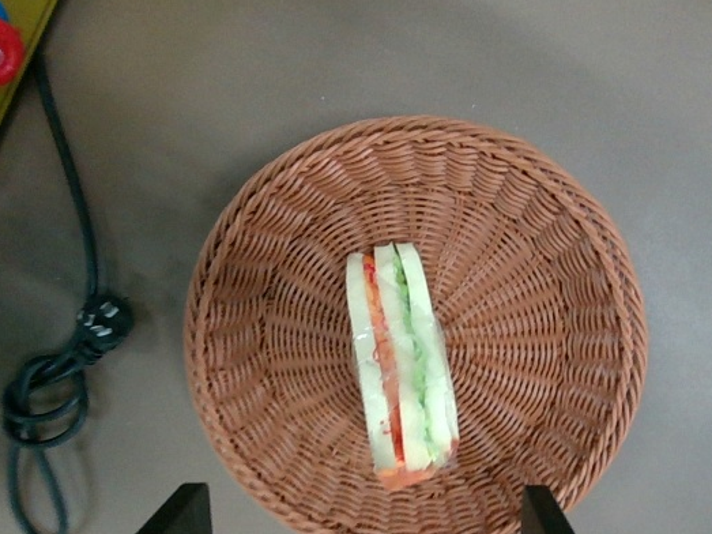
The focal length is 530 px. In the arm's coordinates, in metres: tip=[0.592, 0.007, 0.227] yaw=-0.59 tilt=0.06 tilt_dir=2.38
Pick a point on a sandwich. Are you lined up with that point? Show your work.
Sandwich: at (403, 376)
Spot straight below the gripper: (398, 385)
Gap right in the picture ≈ 0.002 m
Gap up in the picture ≈ 0.004 m
Picture right, in the arm's axes = (cos(yaw), sin(yaw)) = (cos(-0.59), sin(-0.59)) = (0.831, -0.556)
Picture up, in the arm's axes = (-sin(yaw), cos(yaw)) = (0.556, 0.831)
Move = gap right × picture right + gap up × picture up = 0.002 × (0.831, -0.556) + 0.004 × (0.556, 0.831) = (0.004, 0.002) m
Target = tip + move = (0.592, 0.007) + (0.004, 0.002) = (0.596, 0.009) m
Distance to move = √(0.004² + 0.002²) = 0.004 m
Lined up (within 0.02 m)? 0.004 < 0.02, so yes
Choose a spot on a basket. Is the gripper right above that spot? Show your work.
Basket: at (537, 296)
Spot straight below the gripper: (398, 385)
Gap right in the picture ≈ 0.090 m
Gap up in the picture ≈ 0.038 m
Picture right, in the arm's axes = (cos(yaw), sin(yaw)) = (cos(-0.59), sin(-0.59)) = (0.831, -0.556)
Picture up, in the arm's axes = (-sin(yaw), cos(yaw)) = (0.556, 0.831)
Move = gap right × picture right + gap up × picture up = 0.090 × (0.831, -0.556) + 0.038 × (0.556, 0.831) = (0.096, -0.018) m
Target = tip + move = (0.592, 0.007) + (0.096, -0.018) = (0.688, -0.011) m
Distance to move = √(0.096² + (-0.018)²) = 0.098 m
Lined up (within 0.02 m)? 0.098 ≥ 0.02, so no
